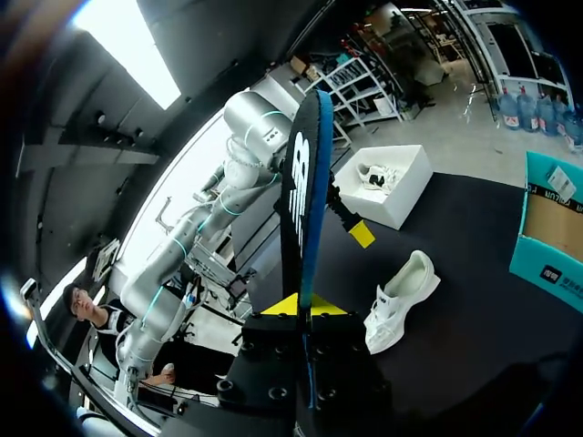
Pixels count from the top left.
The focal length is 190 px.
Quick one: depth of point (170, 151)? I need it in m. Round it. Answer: Depth: 3.52 m.
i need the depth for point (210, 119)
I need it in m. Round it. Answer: Close to 3.66 m.
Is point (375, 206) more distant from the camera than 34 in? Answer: no
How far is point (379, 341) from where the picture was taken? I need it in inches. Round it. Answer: 14 in from the camera.
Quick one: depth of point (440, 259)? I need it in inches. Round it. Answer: 17 in or so.
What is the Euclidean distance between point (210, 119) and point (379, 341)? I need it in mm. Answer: I get 4928 mm.
